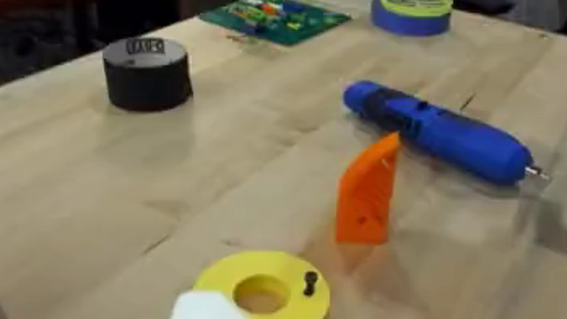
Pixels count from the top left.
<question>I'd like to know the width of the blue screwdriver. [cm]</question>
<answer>4.5</answer>
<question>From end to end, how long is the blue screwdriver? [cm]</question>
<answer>21.6</answer>
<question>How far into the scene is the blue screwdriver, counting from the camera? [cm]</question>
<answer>53.8</answer>
